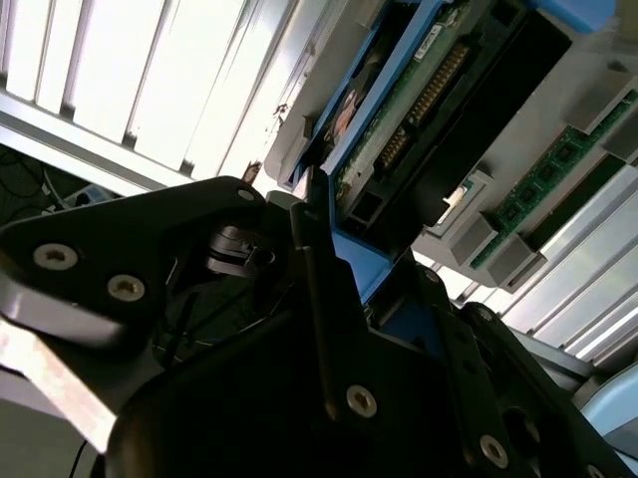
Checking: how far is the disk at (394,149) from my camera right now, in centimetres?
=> The disk at (394,149) sits about 12.4 centimetres away.
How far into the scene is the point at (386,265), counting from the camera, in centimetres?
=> Roughly 13.1 centimetres.
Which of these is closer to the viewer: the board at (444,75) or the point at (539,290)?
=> That's the board at (444,75).
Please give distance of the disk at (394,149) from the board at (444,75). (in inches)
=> Somewhere around 1.0 inches.
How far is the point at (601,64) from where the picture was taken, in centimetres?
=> Maybe 22.7 centimetres.
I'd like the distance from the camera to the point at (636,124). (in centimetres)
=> I'd say 23.6 centimetres.
